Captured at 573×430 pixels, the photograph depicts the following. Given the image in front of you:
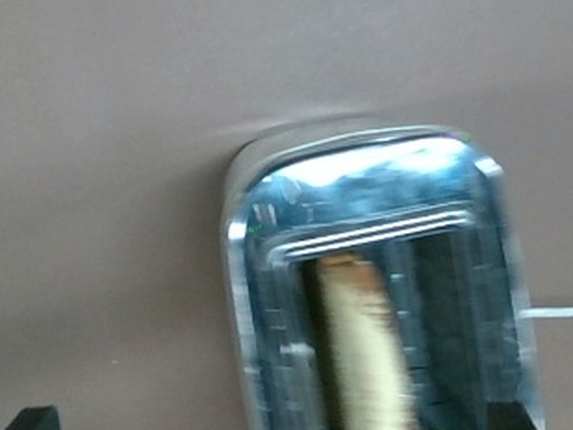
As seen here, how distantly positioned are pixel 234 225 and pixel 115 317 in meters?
0.225

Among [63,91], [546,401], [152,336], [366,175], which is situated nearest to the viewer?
[366,175]

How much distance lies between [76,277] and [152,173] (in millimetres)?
96

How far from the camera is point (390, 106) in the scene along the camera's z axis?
547mm

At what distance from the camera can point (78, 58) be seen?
0.520 meters

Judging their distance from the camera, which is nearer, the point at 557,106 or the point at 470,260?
the point at 470,260

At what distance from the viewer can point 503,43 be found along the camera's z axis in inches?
21.55

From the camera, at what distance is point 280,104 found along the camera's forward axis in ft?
1.770

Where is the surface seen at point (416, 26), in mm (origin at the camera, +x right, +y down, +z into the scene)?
(100, -145, 539)

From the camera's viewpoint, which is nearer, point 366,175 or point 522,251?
point 366,175

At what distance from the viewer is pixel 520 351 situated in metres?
0.398

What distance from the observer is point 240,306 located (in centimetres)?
37.6

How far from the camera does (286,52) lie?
1.750 ft

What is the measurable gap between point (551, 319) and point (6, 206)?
0.436 m

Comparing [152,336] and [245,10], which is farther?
[152,336]

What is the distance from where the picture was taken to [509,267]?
1.271 ft

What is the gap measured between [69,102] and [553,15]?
0.378 m

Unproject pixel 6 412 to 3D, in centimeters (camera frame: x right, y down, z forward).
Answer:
(-20.9, 14.6, 55.9)

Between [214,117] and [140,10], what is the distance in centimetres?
9.5

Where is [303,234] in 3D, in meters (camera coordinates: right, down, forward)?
(0.009, 0.009, 0.369)

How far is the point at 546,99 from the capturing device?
0.558 metres

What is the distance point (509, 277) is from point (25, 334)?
35.8cm

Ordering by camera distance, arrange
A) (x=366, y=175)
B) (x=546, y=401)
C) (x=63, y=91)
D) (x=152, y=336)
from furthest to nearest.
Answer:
(x=546, y=401) → (x=152, y=336) → (x=63, y=91) → (x=366, y=175)
